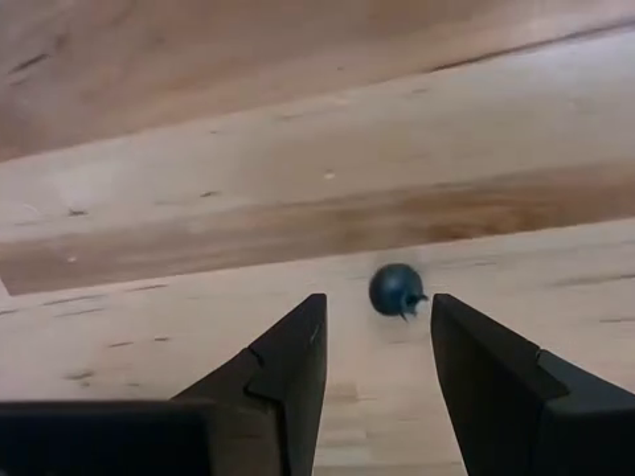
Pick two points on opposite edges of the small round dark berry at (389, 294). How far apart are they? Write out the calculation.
True size ≈ 1.6 cm
Edge pixels: (370, 301), (423, 283)
Size in the image = √((423 - 370)² + (301 - 283)²) = 56 px
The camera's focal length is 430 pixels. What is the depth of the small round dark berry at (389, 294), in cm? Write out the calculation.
Depth = focal length × true size / size in the image = 430 × 1.6 / 56 = 12.3 cm
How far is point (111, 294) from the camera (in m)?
0.141
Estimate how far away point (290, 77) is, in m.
0.104
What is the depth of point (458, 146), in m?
0.106
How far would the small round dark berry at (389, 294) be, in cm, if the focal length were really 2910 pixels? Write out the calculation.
Depth = focal length × true size / size in the image = 2910 × 1.6 / 56 = 83.1 cm
